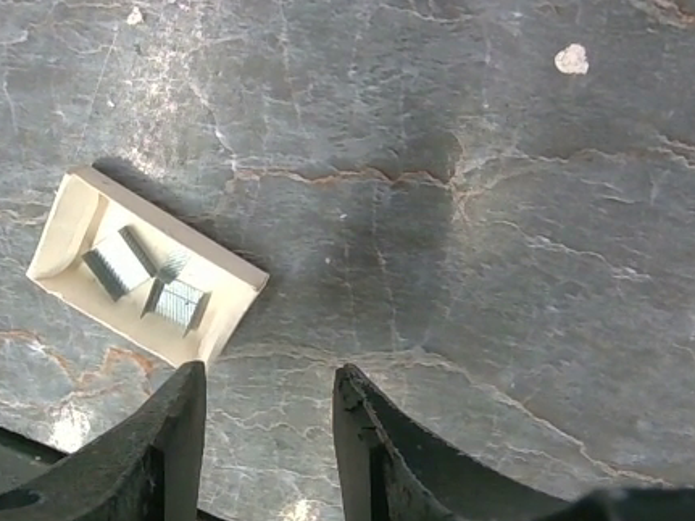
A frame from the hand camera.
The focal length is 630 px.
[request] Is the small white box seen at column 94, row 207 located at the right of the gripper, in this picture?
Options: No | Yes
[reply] No
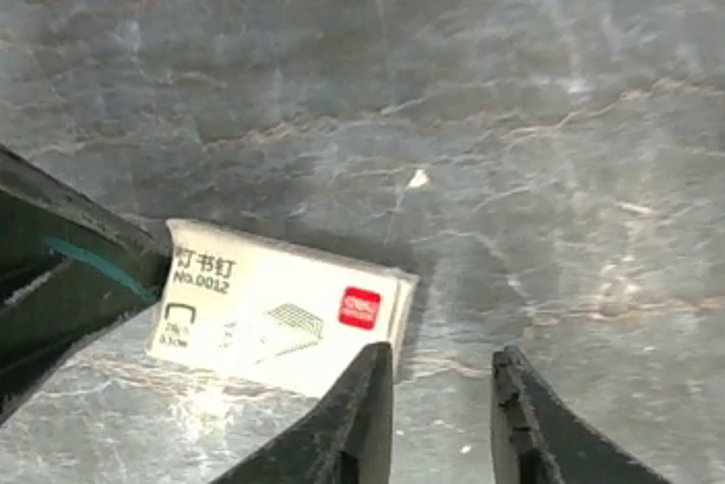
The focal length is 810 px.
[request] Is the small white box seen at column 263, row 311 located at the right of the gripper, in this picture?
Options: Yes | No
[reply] No
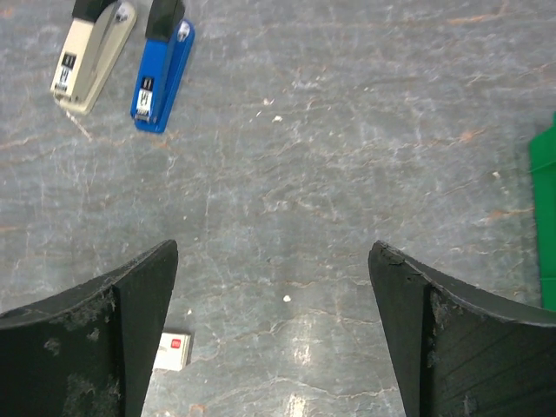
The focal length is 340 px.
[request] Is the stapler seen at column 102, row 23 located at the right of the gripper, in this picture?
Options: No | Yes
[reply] No
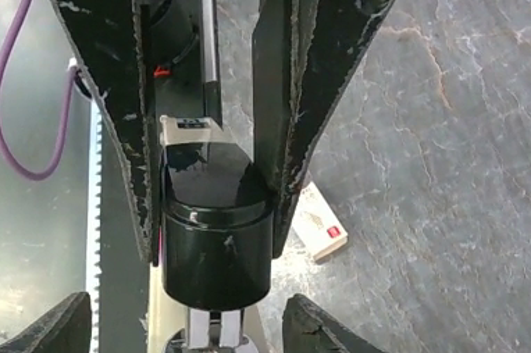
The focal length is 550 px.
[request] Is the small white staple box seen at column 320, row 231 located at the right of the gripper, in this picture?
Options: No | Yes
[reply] Yes
